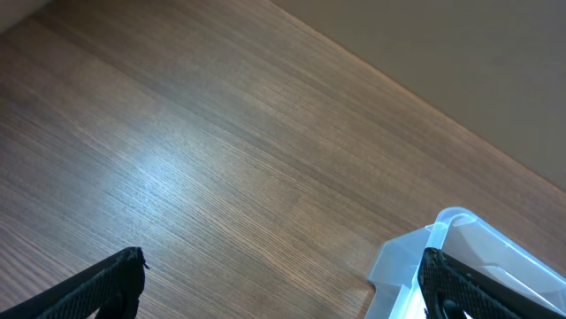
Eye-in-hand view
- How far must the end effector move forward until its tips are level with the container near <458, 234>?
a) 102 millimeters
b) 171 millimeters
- b)
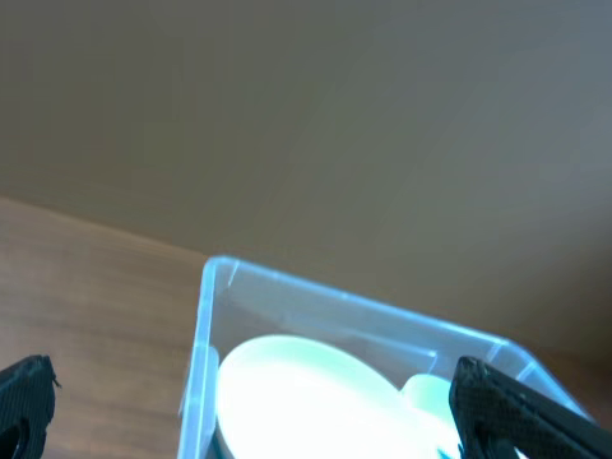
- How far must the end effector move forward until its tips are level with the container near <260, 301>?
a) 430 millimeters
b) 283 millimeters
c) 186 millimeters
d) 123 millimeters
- b)
